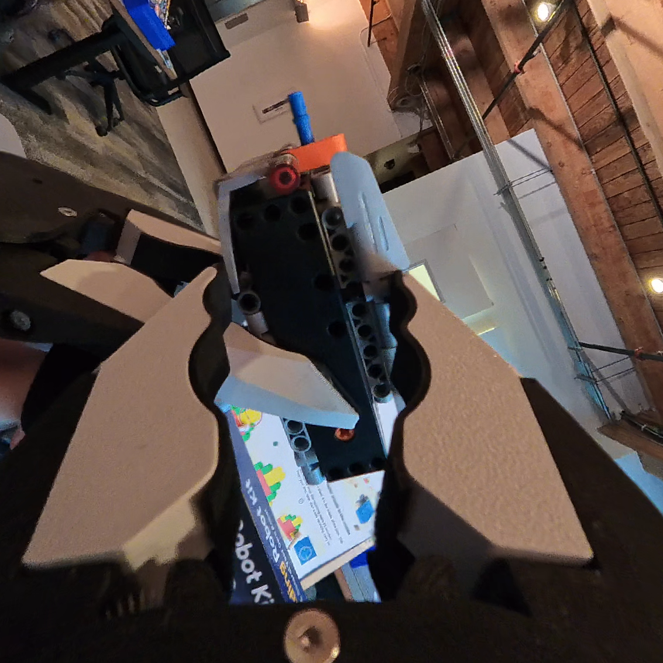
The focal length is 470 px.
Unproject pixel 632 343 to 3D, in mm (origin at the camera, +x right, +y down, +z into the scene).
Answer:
(2652, 92, 4261)

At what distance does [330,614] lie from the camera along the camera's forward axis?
0.176 ft

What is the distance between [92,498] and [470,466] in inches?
2.24

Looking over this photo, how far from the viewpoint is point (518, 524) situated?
0.07 m

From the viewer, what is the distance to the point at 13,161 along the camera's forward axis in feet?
0.55

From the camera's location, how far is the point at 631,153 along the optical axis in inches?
139.32

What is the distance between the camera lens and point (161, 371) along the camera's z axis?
0.09 meters

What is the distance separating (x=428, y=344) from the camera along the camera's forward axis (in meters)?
0.10

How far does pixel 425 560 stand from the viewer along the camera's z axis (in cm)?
6.3

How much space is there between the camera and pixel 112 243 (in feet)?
0.58

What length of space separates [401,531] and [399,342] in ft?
0.13

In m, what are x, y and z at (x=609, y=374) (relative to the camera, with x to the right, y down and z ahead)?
(2.711, 0.412, 4.723)

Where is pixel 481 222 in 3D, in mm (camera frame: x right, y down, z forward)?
(1489, -1107, 4725)

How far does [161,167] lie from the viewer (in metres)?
4.20
